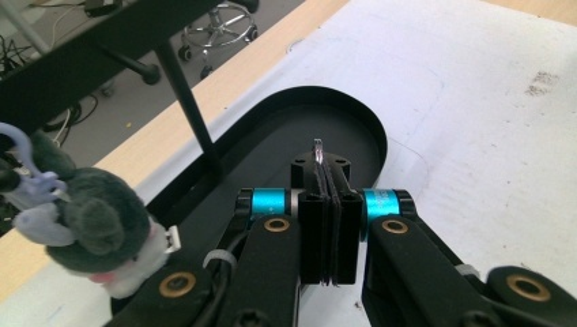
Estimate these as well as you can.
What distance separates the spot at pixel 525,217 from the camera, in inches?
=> 11 inches, roughly.
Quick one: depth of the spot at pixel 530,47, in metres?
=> Depth: 0.39 metres.
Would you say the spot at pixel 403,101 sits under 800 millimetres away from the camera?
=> Yep.
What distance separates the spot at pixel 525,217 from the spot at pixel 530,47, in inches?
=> Approximately 10 inches.
